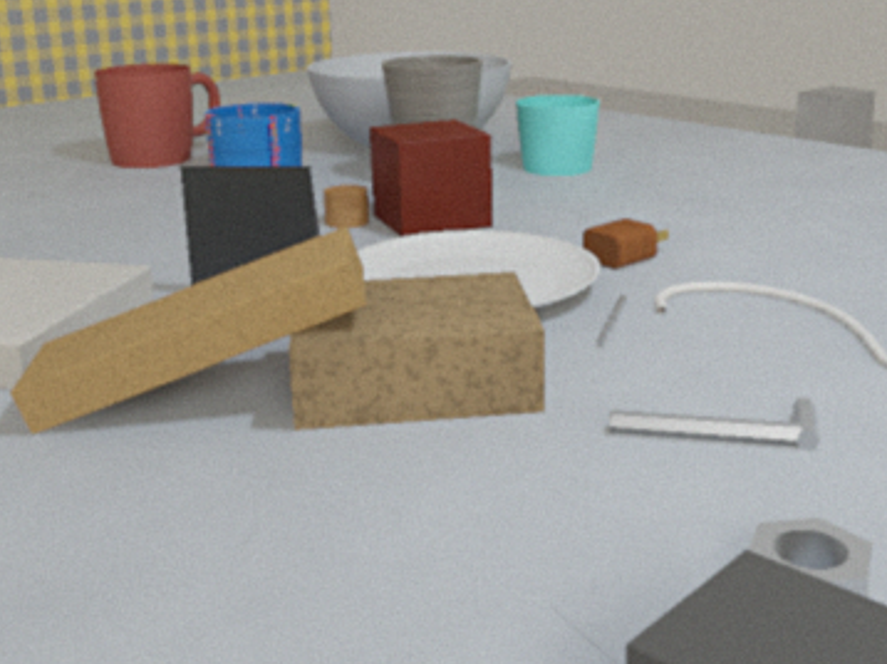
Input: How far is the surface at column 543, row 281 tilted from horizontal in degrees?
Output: 2 deg
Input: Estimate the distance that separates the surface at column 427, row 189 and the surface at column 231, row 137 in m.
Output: 0.223m
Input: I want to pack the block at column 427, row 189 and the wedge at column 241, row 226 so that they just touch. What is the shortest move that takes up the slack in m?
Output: 0.090m
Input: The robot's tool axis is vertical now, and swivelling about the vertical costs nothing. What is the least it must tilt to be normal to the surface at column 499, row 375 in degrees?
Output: 90 deg
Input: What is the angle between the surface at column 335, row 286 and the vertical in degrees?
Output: 0 deg
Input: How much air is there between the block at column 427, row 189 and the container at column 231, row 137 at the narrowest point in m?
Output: 0.146m
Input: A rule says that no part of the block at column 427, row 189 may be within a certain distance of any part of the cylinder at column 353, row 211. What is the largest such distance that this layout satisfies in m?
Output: 0.005m
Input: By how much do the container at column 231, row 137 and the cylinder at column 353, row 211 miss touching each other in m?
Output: 0.135m
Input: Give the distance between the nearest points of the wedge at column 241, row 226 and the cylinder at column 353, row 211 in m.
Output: 0.110m
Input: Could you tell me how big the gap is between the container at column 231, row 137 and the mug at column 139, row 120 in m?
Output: 0.030m
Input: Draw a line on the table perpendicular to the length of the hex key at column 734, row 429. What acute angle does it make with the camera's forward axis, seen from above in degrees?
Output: 14 deg
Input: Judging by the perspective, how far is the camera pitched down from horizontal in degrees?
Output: 21 deg
